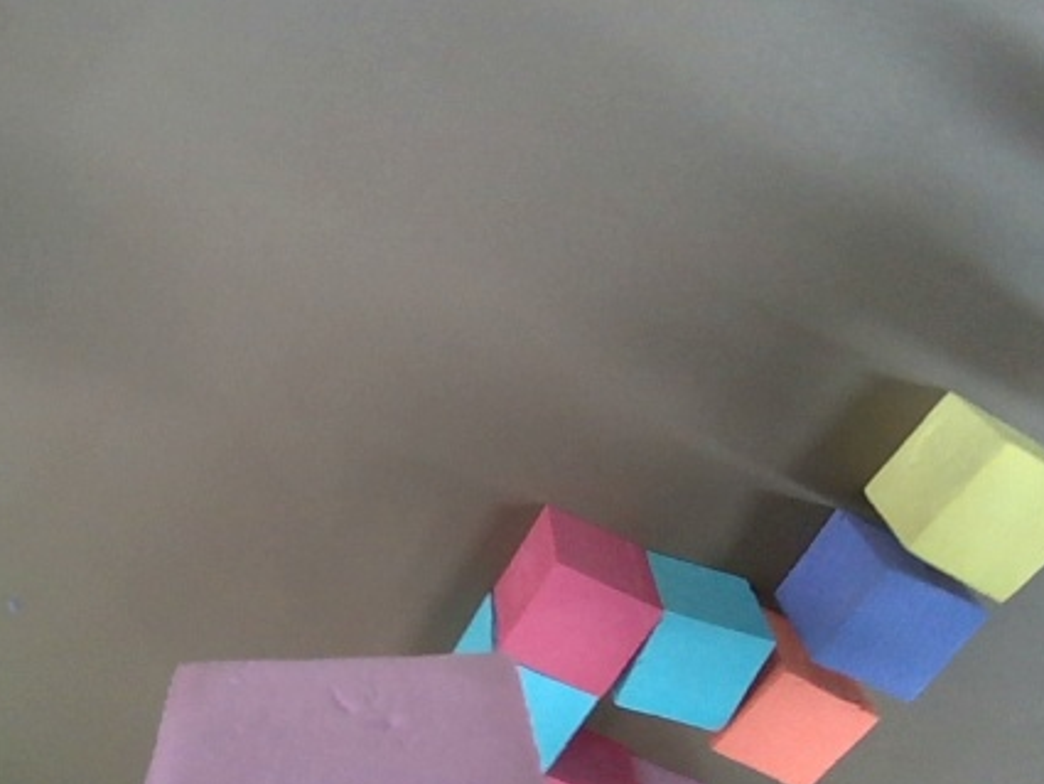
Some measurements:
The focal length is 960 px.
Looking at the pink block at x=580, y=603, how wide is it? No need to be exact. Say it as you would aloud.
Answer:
seventy-seven millimetres
